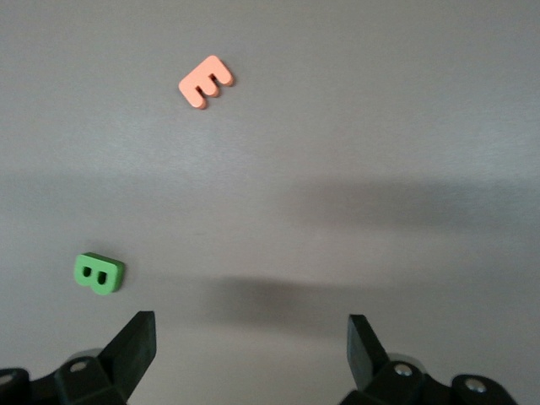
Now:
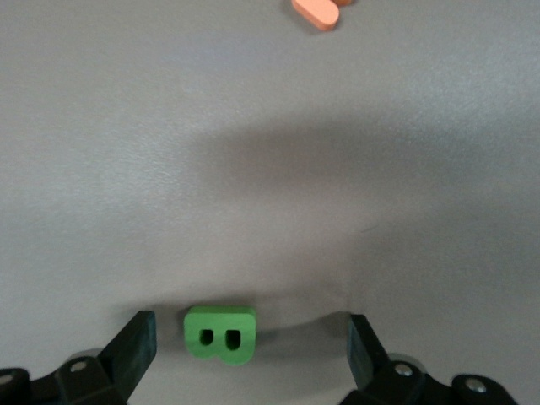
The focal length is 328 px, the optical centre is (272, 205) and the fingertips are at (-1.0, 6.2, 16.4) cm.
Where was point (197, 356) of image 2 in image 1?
[79, 282]
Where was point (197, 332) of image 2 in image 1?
[81, 267]
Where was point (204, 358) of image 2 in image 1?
[83, 284]
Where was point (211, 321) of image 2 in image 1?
[91, 262]
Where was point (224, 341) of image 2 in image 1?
[97, 277]
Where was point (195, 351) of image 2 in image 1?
[77, 278]
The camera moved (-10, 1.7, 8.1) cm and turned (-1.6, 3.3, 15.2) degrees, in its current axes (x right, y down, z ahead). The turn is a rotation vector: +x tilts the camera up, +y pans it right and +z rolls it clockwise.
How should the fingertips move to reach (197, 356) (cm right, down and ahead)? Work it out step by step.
In image 1: (79, 282)
Lens distortion: small
Corrected for the turn = (79, 282) rotated by (1.6, -3.3, -15.2) degrees = (82, 326)
Shift in x = 82 - 197 = -115 px
Pixels from centre = 82 - 272 = -190 px
Depth = (focal length * move right - pixels from centre * move ahead) / shift = (328 * (-10) - (-190) * 8.1) / (-115) = (-3280 - (-1539)) / (-115) = -1741 / (-115) = 15.1 cm
Right of the camera = (x - centre x) * depth / focal length = (197 - 272) * 15.1 / 328 = -3.5 cm
Down from the camera = (y - centre y) * depth / focal length = (356 - 205) * 15.1 / 328 = 7.0 cm
Offset = (right, down, depth) - fingertips = (-3.5, 7.0, 15.1) - (-1.0, 6.2, 16.4) = (-2.5, 0.8, -1.3) cm
Between the fingers? maybe
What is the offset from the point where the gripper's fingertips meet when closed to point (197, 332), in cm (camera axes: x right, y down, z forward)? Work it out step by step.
In image 1: (81, 267)
Lens distortion: small
Corrected for the turn = (81, 267) rotated by (1.6, -3.3, -15.2) degrees = (79, 311)
Shift in x = 79 - 197 = -118 px
Pixels from centre = 79 - 272 = -193 px
Depth = (focal length * move right - pixels from centre * move ahead) / shift = (328 * (-10) - (-193) * 8.1) / (-118) = (-3280 - (-1563.3)) / (-118) = -1716.7 / (-118) = 14.5 cm
Right of the camera = (x - centre x) * depth / focal length = (197 - 272) * 14.5 / 328 = -3.3 cm
Down from the camera = (y - centre y) * depth / focal length = (332 - 205) * 14.5 / 328 = 5.6 cm
Offset = (right, down, depth) - fingertips = (-3.3, 5.6, 14.5) - (-1.0, 6.2, 16.4) = (-2.3, -0.6, -1.9) cm
Between the fingers? maybe
